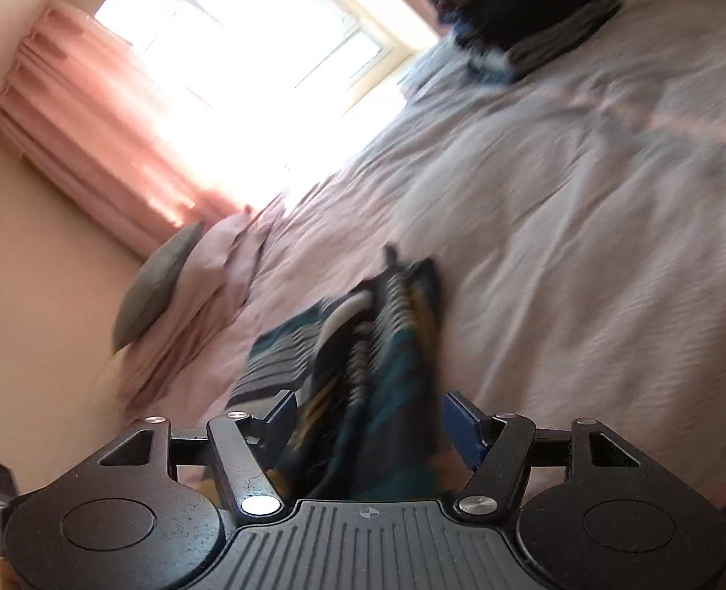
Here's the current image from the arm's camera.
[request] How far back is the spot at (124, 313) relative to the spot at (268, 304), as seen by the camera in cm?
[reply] 22.9cm
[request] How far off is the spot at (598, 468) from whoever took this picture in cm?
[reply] 5.9cm
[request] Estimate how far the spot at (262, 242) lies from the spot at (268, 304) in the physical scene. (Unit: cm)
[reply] 37.1cm
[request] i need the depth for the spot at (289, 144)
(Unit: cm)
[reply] 213.2cm
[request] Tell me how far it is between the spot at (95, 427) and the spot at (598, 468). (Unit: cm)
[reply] 136.2cm
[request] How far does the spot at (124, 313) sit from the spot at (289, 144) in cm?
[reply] 157.0cm
